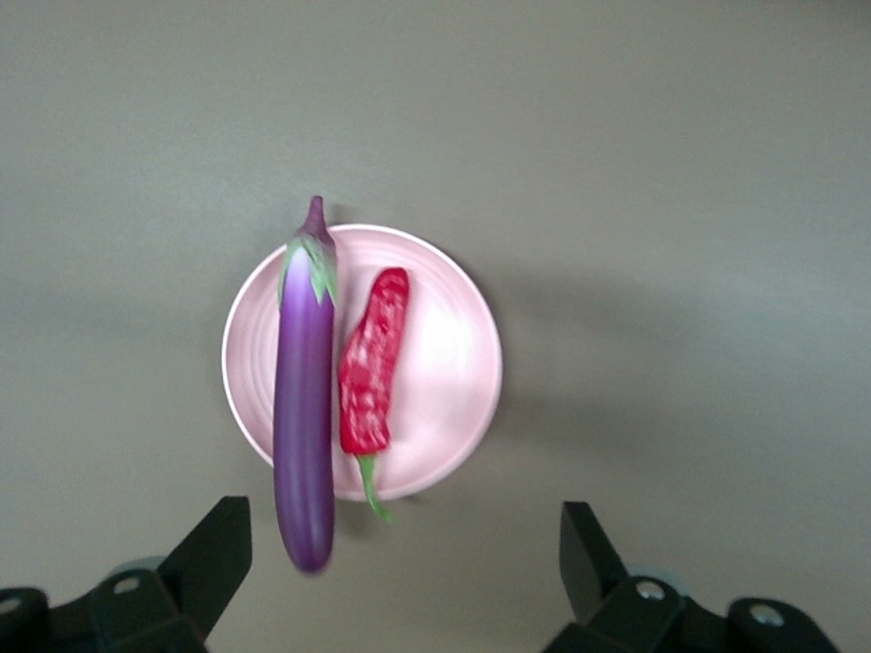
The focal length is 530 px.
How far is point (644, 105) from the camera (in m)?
0.372
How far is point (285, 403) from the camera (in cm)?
33.9
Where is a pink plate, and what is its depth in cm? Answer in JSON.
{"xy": [449, 370], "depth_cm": 39.1}
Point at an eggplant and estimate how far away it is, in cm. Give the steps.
Location: (309, 272)
Edge pixels: (302, 570), (307, 218)
Apparent size = √((307 - 302)² + (570 - 218)²) = 352 px
Physical size ≈ 23.4 cm
Distance from the camera = focal length · physical size / apparent size = 530 · 23.4 / 352 = 35.2 cm
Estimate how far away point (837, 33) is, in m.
0.364
